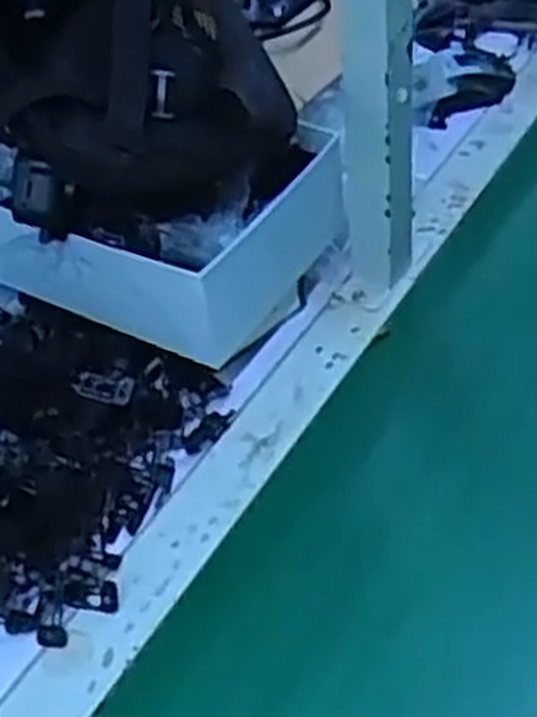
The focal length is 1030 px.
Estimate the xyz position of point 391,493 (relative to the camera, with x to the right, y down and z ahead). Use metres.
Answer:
(0.086, 0.093, 0.728)

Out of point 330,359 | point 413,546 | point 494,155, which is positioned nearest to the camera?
point 413,546

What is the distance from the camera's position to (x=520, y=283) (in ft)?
2.88

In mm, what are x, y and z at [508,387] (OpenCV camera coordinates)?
(192, 23, 819)

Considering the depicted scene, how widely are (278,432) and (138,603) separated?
153 millimetres

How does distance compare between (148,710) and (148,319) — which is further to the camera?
(148,319)

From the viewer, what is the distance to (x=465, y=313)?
0.85 m

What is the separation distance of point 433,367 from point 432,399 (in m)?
0.03

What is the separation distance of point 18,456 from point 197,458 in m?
0.12

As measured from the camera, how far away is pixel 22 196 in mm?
661

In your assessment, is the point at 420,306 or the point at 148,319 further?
the point at 420,306

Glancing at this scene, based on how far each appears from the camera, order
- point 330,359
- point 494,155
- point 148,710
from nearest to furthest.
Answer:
point 148,710 → point 330,359 → point 494,155

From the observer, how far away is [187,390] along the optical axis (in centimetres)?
76.9

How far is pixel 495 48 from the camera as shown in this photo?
3.464ft

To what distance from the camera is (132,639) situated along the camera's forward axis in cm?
64.2

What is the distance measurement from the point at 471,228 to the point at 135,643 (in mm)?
460

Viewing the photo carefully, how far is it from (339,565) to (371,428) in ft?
0.38

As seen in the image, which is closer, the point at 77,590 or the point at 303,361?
the point at 77,590

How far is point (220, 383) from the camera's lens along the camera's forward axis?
0.77 metres

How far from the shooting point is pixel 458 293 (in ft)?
2.83

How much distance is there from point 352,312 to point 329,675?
29.4 cm

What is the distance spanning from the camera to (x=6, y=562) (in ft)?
2.14

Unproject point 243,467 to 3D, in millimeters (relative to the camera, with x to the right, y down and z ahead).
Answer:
(-16, 74, 724)
